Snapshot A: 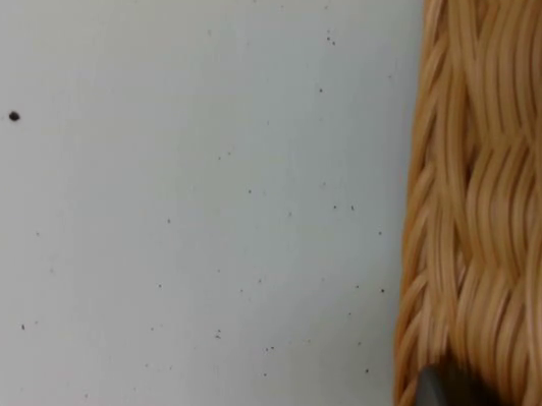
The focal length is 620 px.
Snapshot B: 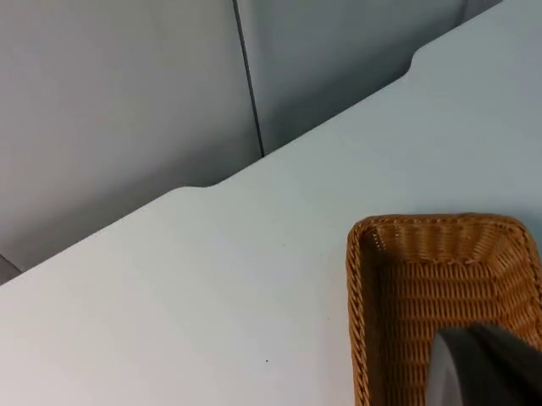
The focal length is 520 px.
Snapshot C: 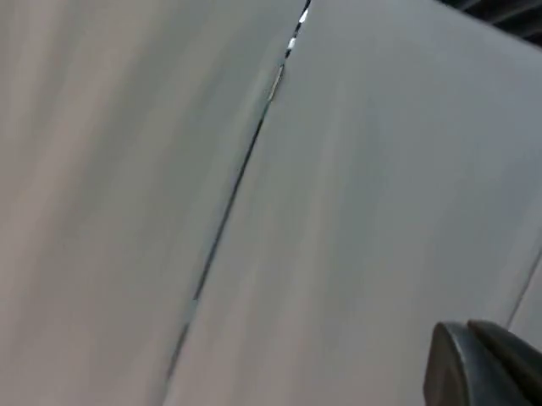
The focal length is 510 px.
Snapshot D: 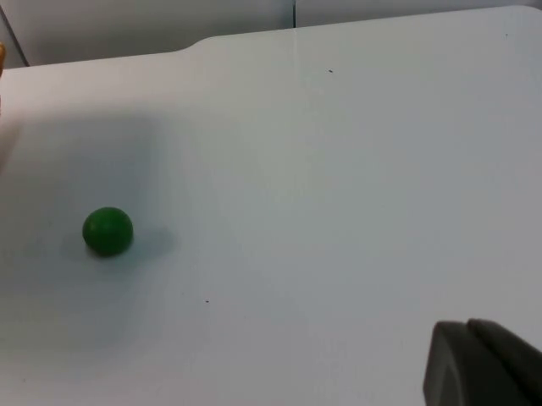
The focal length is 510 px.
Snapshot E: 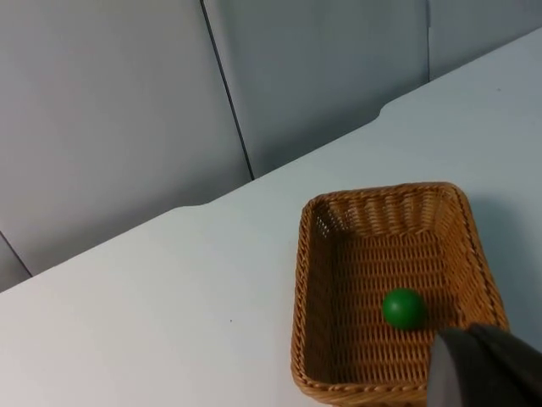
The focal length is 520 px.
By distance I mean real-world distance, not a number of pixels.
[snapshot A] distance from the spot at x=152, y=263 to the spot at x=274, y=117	0.053 m.
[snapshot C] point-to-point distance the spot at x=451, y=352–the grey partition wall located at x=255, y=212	0.531 m.
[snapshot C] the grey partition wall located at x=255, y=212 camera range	0.631 m.
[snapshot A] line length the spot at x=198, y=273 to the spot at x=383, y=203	0.063 m.
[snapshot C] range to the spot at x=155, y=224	0.611 m.
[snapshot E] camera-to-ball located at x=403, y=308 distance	0.533 m.
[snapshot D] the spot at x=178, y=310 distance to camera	0.438 m.
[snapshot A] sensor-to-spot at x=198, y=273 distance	0.172 m.
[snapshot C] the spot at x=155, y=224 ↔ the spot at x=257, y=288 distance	0.146 m.
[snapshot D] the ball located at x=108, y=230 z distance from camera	0.457 m.
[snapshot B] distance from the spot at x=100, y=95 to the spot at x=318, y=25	0.292 m.
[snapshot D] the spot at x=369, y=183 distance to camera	0.524 m.
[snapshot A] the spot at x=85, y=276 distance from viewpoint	0.157 m.
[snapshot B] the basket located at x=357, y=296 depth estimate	0.548 m.
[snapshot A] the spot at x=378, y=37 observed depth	0.188 m.
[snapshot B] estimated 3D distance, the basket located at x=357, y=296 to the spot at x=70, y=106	0.369 m.
